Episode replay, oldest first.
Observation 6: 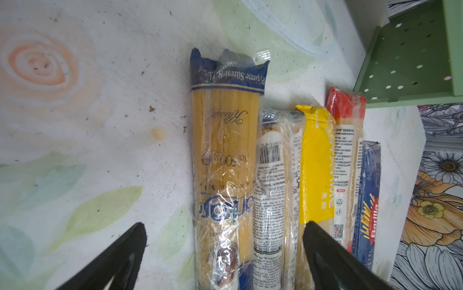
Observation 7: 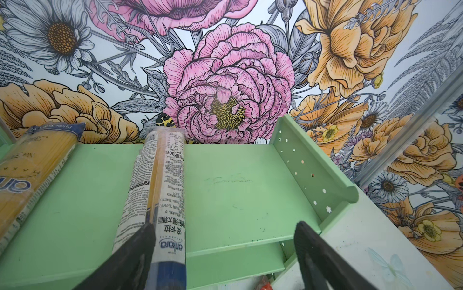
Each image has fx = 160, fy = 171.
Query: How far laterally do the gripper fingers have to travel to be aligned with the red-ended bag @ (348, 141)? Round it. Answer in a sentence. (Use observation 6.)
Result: The arm's lateral step to align the jaws with the red-ended bag @ (348, 141) is 19 centimetres to the right.
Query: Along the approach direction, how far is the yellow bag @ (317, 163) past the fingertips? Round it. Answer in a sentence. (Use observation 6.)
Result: Only counting the approach direction, the yellow bag @ (317, 163) is forward of the fingertip plane by 12 centimetres.
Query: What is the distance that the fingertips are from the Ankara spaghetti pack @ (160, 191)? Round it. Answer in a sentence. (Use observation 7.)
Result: The separation between the fingertips and the Ankara spaghetti pack @ (160, 191) measures 14 centimetres.
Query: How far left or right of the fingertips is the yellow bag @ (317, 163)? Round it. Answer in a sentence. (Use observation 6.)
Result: Taken left-right from the claw, the yellow bag @ (317, 163) is located 13 centimetres to the right.
